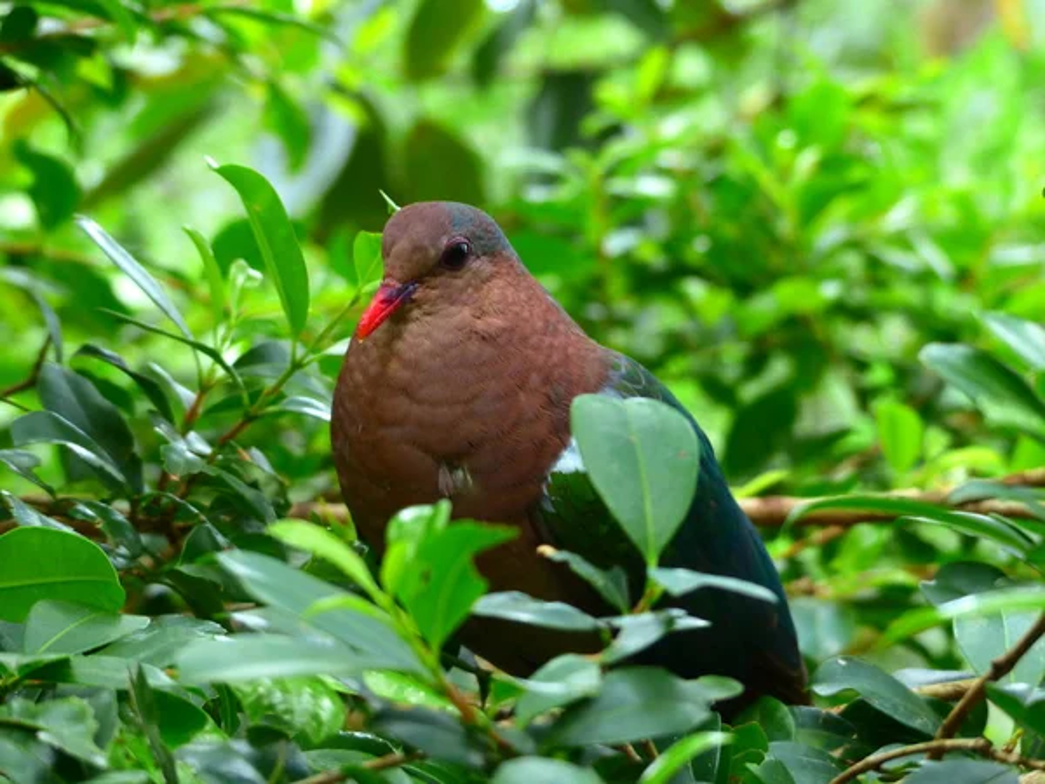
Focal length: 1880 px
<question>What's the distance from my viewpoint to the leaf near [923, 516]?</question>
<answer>21.4in.</answer>
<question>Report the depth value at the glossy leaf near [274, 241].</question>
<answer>It's 23.3in away.</answer>
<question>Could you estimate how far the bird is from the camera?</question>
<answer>Approximately 25.2in.</answer>
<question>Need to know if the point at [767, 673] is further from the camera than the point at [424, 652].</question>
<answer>yes</answer>
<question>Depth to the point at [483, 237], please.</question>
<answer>Depth: 27.3in.</answer>
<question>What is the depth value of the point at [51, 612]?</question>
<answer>It's about 19.8in away.</answer>
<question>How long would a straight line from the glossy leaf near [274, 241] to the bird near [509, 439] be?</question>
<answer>Estimated: 4.3in.</answer>
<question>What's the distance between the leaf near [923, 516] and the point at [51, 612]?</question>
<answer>9.7in</answer>
